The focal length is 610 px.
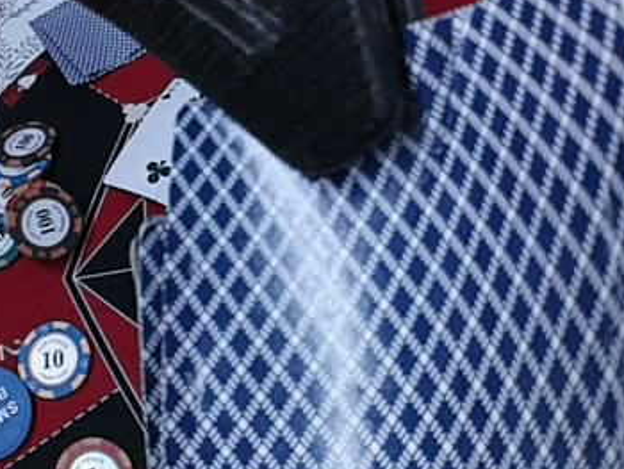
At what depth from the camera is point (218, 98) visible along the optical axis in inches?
2.76

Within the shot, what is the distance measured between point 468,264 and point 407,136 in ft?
0.050

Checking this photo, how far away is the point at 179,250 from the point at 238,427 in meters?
0.021

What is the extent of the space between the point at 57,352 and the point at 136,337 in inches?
1.63

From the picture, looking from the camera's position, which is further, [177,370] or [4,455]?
[4,455]

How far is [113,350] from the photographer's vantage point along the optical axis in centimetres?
28.5

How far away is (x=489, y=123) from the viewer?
0.197 feet

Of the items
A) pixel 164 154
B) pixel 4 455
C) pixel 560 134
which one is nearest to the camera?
pixel 560 134

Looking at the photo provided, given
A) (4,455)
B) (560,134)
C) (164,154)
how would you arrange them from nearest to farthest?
1. (560,134)
2. (4,455)
3. (164,154)

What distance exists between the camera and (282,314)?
0.065 metres

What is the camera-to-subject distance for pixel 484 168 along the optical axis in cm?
6.0

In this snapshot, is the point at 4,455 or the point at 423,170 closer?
the point at 423,170

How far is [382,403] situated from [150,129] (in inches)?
12.25

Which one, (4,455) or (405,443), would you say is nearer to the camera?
(405,443)

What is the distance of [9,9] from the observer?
0.405 meters

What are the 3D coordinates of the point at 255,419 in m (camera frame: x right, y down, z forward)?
(-0.006, 0.020, 0.063)

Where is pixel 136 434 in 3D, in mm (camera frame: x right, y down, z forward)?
(-83, 93, 266)

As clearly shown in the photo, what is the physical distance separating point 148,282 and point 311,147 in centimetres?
2.5

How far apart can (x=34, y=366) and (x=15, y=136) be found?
144mm

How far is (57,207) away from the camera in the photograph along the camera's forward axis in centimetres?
30.3

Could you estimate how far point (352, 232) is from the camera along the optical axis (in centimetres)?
6.5

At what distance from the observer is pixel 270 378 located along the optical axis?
6.3cm

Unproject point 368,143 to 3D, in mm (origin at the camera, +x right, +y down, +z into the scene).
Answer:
(6, -10, 64)
